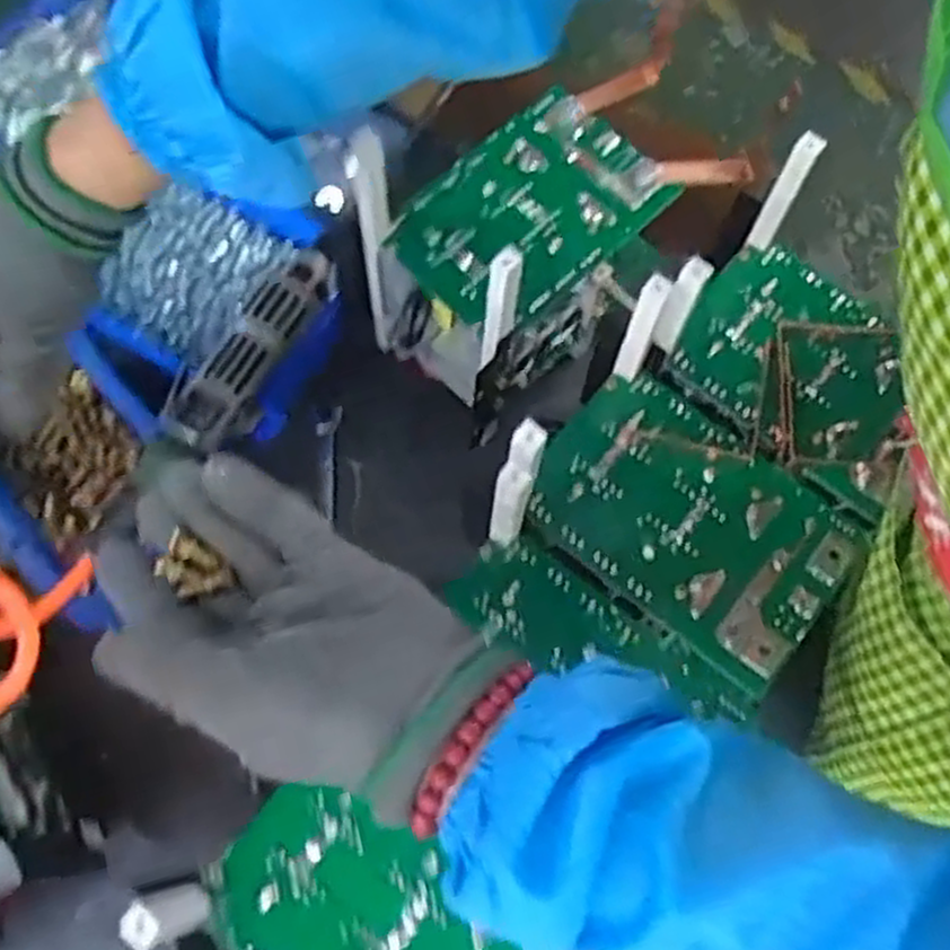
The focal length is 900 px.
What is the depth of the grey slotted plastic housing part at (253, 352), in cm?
56.0
